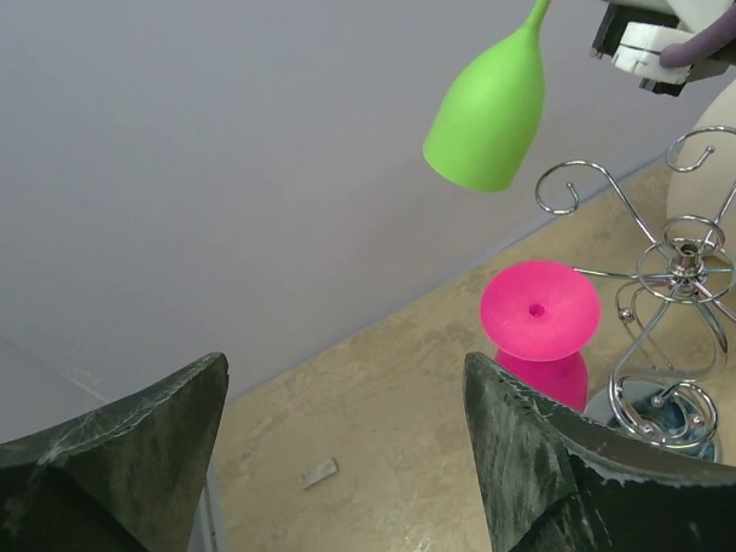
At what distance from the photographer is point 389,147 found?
615mm

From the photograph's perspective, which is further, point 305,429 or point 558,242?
point 558,242

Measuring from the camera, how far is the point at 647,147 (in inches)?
31.07

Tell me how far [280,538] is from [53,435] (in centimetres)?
62.5

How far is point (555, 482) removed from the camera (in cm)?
7.8

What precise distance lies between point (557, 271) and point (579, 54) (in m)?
0.454

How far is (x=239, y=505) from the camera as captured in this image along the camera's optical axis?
66.5 cm

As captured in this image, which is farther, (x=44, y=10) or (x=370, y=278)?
(x=370, y=278)

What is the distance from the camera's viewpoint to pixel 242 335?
71.4 cm

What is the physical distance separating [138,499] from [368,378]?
2.119 ft

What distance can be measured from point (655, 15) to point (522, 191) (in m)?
0.604

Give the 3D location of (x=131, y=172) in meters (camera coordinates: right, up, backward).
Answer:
(-0.259, 0.114, -0.515)

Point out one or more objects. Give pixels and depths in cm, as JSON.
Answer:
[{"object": "rack", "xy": [685, 262], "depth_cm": 29.9}]

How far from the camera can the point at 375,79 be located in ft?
1.812

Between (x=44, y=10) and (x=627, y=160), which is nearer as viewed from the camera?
(x=44, y=10)

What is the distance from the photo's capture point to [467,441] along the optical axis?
0.609 metres

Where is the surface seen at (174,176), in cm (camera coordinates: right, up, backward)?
(-21.9, 11.2, -53.5)

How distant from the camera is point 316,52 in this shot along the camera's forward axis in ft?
1.677
